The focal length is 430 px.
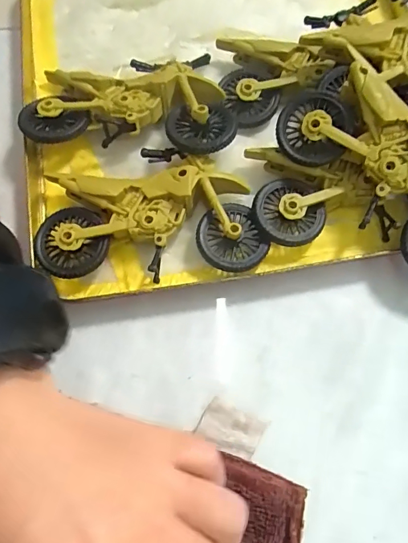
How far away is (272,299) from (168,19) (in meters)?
0.192

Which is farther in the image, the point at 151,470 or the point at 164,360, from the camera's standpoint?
the point at 164,360

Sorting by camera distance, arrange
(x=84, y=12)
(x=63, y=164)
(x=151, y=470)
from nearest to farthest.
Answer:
(x=151, y=470)
(x=63, y=164)
(x=84, y=12)

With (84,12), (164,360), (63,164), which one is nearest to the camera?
(164,360)

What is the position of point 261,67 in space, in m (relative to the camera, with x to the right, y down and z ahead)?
(0.034, -0.122, 0.259)

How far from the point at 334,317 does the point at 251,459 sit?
8.3 centimetres

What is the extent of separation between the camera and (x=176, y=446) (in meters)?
0.178

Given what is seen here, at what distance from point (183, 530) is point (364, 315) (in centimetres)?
13.5

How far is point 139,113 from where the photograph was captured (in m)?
0.236

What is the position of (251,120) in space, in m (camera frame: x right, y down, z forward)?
(0.028, -0.090, 0.258)

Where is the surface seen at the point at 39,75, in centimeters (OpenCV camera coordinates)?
(-10.2, -12.1, 26.9)

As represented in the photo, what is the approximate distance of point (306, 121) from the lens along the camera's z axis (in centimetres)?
21.9

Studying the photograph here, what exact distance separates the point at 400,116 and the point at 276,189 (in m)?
0.069

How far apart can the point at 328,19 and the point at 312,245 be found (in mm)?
149

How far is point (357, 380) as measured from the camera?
218mm

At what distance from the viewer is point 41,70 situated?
266 millimetres

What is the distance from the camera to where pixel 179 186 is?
8.81 inches

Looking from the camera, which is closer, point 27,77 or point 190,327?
point 190,327

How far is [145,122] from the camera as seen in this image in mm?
241

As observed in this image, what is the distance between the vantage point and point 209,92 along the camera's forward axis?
256 mm

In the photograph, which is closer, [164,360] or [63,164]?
[164,360]

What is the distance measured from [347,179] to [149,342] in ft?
0.445

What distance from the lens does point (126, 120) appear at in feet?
0.770
